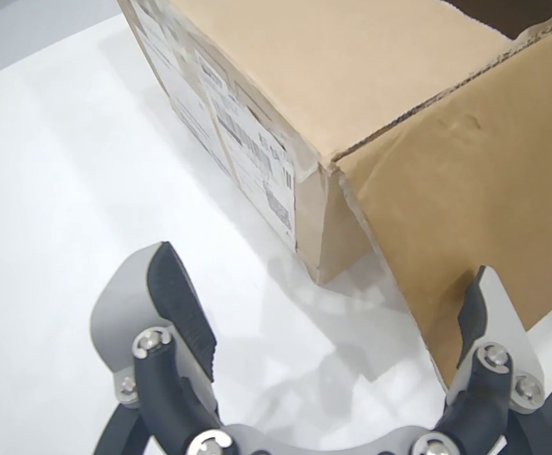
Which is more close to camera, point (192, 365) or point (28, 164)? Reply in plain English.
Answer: Looking at point (192, 365) and point (28, 164), what sits nearer the lens is point (192, 365).
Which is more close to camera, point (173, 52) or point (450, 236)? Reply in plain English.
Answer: Looking at point (173, 52) and point (450, 236), what sits nearer the lens is point (450, 236).
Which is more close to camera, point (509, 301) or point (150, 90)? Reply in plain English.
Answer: Looking at point (509, 301) and point (150, 90), what sits nearer the lens is point (509, 301).
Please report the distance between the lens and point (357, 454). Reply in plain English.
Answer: From where the picture was taken, point (357, 454) is about 2.1 in away.
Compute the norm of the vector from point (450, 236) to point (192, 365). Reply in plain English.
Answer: Taking depth into account, point (450, 236) and point (192, 365) are 4.1 in apart.
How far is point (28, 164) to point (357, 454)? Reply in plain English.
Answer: As the crow flies, point (28, 164) to point (357, 454) is 14.8 in.
